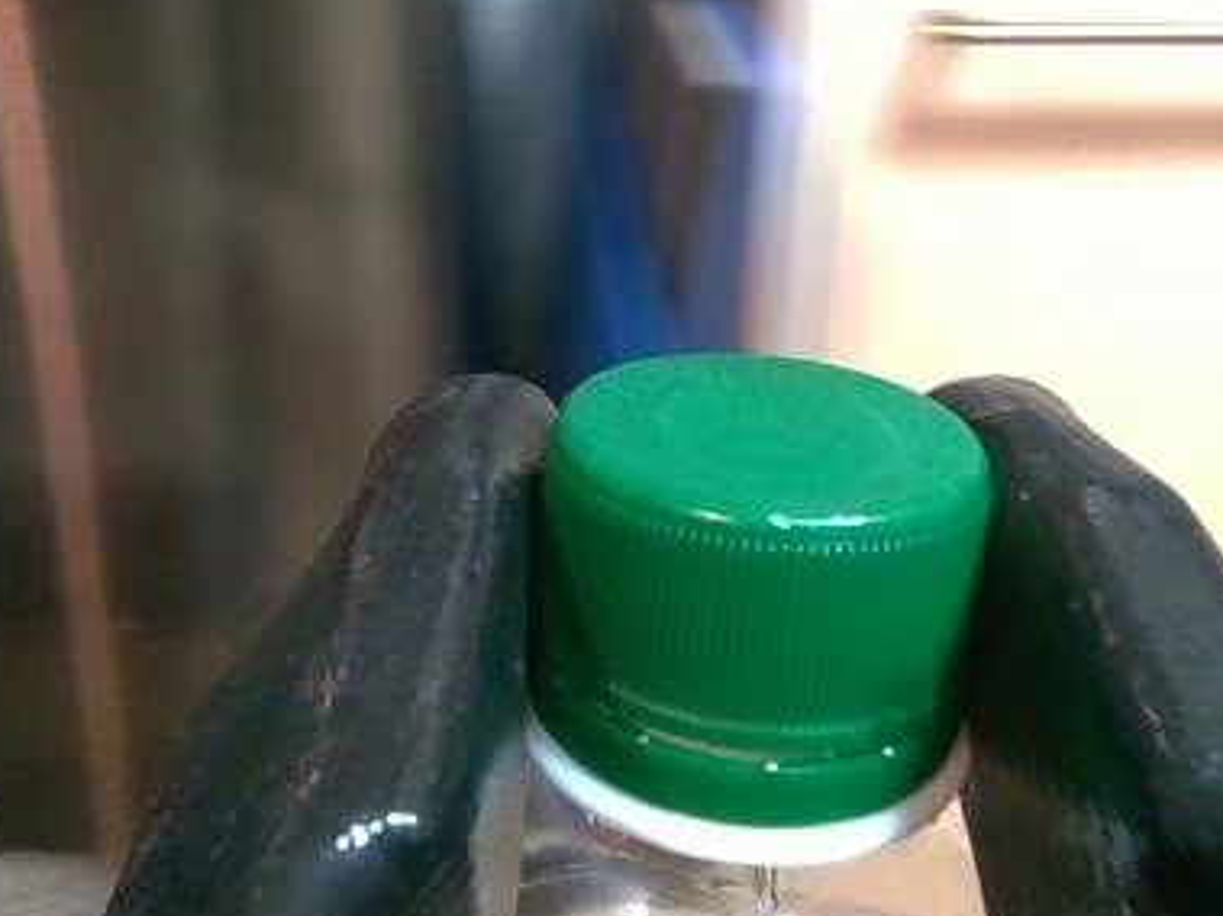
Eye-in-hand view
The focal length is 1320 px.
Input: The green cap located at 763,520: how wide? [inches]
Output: 1.0 inches
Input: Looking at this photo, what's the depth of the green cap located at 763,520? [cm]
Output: 7.3 centimeters
